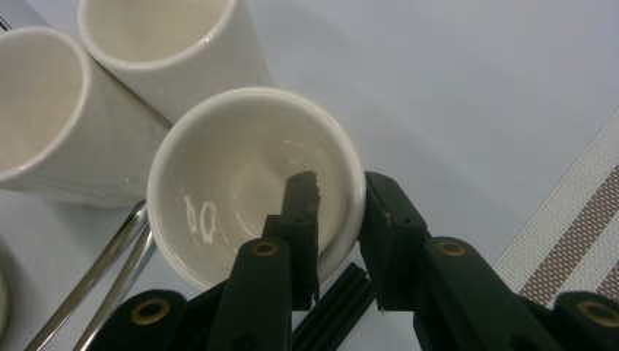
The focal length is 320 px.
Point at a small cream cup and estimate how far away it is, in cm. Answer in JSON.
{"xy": [251, 182], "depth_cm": 11.8}
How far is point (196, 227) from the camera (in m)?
0.09
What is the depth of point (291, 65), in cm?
18.5
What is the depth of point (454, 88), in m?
0.17
